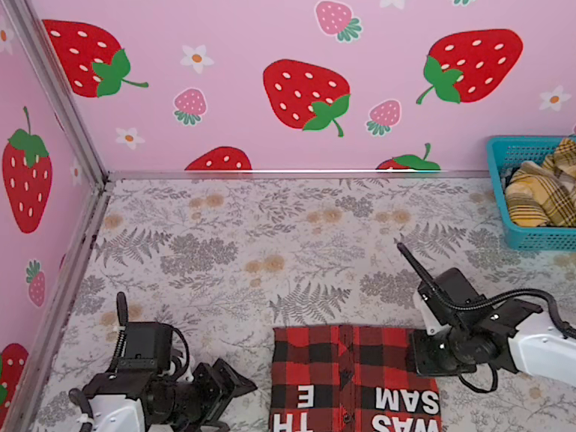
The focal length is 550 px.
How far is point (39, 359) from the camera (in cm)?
100.1
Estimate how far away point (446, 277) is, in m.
0.714
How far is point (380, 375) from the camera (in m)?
0.889
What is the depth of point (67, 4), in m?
0.977
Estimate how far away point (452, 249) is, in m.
1.107
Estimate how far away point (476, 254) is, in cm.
109.8
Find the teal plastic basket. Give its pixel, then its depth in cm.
(504, 153), 117.4 cm
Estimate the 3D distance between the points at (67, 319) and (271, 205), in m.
0.454
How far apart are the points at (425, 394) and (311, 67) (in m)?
0.636
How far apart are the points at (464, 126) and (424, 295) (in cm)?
55.6
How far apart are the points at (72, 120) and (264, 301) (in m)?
0.544
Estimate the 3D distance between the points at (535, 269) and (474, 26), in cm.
47.9
